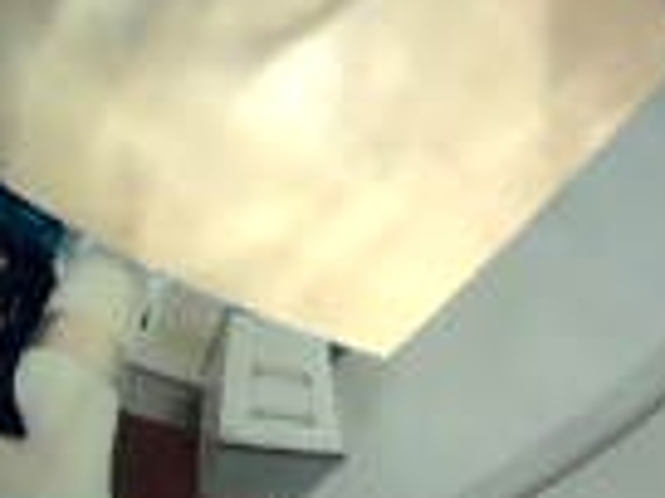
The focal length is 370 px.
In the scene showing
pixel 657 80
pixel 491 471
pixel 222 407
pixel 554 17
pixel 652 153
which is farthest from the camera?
pixel 222 407

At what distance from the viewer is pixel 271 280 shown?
1.287 feet

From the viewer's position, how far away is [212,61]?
0.858 ft

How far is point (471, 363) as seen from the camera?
883 millimetres

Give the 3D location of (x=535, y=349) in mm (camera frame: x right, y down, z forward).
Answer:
(449, 241, 736)

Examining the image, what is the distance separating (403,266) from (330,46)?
23.2 cm

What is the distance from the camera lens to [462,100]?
0.284m

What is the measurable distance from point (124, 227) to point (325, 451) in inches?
39.15

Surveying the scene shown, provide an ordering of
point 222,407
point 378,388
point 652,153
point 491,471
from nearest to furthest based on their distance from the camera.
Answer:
1. point 652,153
2. point 491,471
3. point 222,407
4. point 378,388

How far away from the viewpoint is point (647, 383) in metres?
0.493

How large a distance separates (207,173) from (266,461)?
1.009 m

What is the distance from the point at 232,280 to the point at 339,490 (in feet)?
3.685

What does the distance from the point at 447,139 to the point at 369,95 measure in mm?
82

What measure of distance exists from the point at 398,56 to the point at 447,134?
8.3cm

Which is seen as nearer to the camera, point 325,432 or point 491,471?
point 491,471

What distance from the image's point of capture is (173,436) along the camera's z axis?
4.728 feet

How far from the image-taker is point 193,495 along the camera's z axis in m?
1.233

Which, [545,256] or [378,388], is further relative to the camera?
[378,388]

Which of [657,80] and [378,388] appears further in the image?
[378,388]

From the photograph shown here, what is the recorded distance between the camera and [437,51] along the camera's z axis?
260 mm

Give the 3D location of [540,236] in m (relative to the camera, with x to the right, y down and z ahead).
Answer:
(0.517, -0.027, 0.821)

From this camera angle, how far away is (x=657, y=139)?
59.4cm

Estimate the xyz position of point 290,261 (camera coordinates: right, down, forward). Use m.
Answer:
(-0.042, 0.012, 0.378)
